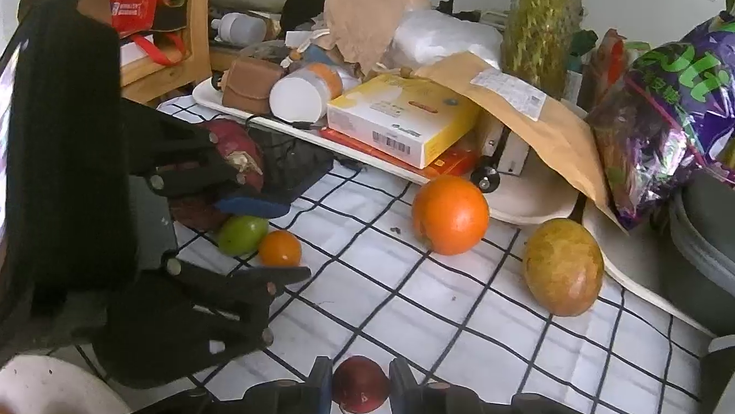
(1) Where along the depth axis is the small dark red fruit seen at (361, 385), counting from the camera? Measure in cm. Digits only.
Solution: 14.0
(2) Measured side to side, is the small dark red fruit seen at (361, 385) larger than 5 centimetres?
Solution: no
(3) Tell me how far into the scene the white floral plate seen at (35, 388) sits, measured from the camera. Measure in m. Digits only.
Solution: 0.167
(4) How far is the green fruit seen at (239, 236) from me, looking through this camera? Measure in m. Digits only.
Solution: 0.255
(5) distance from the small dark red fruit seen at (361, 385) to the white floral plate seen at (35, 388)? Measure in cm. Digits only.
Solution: 18.2
